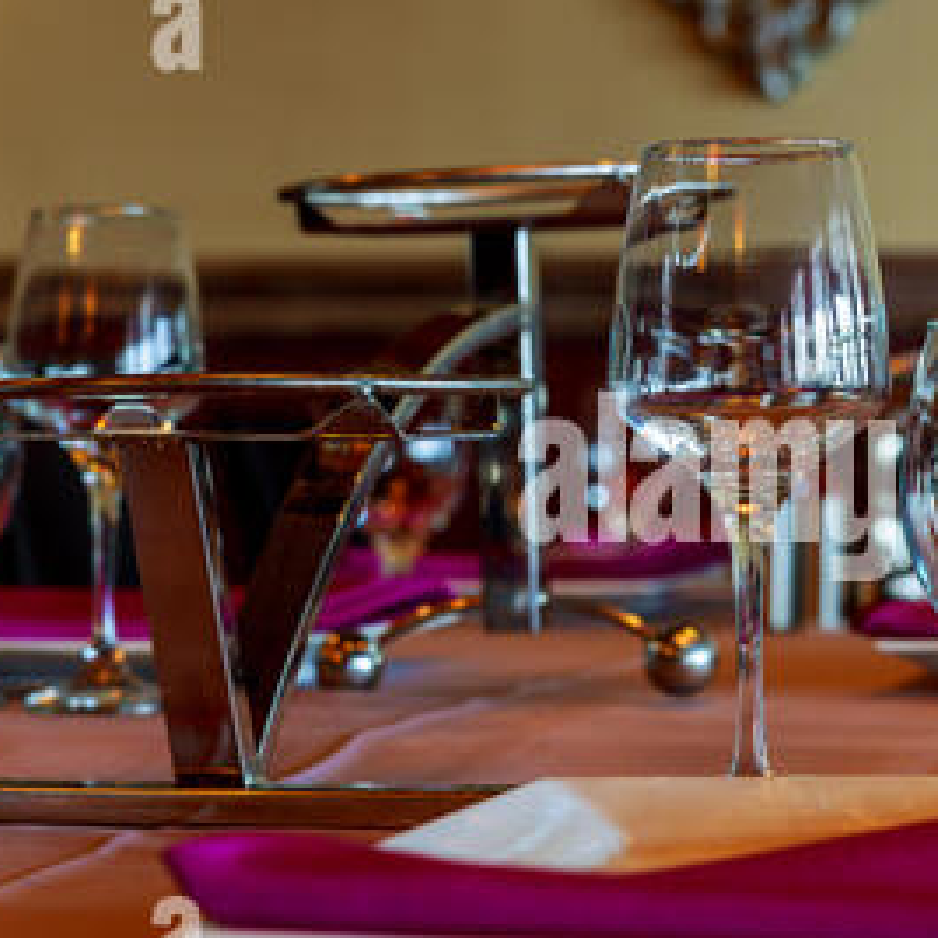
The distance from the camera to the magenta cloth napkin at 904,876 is 35.1 in.
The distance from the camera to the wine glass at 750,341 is 43.0 in.
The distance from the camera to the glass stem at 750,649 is 43.8 in.
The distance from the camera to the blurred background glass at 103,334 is 54.4 in.
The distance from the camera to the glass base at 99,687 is 53.8 in.
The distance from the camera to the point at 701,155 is 43.0 in.
